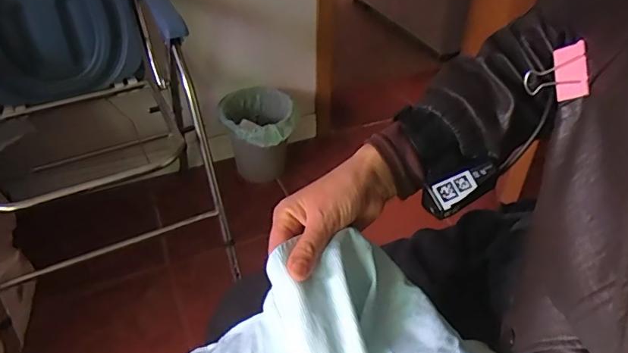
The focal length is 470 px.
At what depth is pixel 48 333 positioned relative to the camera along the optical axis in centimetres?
107.8

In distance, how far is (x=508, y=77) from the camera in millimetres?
411

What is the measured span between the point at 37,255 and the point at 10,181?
0.676 feet

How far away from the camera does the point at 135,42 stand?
1164 millimetres

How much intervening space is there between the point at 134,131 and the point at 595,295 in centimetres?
124.4

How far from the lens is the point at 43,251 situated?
121.5 centimetres

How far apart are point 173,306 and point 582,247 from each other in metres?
1.094

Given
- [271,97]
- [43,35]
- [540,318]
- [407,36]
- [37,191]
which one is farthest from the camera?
[407,36]

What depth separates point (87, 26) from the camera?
1090 millimetres

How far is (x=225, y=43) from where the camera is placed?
150.7 cm

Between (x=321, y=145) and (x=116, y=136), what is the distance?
0.637m

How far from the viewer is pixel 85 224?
1256mm

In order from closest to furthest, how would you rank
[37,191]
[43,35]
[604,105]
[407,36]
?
1. [604,105]
2. [43,35]
3. [37,191]
4. [407,36]

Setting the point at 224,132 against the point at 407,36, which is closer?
the point at 224,132

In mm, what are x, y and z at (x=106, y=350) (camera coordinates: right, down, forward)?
(-488, 409, 1089)

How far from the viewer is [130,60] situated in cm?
117.7

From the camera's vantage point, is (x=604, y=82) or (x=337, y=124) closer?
(x=604, y=82)

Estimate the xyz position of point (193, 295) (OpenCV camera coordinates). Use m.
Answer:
(-0.312, 0.308, 1.205)

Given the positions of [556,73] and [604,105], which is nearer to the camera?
[604,105]

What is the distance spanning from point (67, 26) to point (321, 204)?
971mm

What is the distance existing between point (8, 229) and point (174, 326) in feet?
1.462

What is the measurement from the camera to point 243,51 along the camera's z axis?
1.612 meters

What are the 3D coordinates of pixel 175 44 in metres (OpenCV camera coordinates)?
(-0.305, -0.291, 1.025)
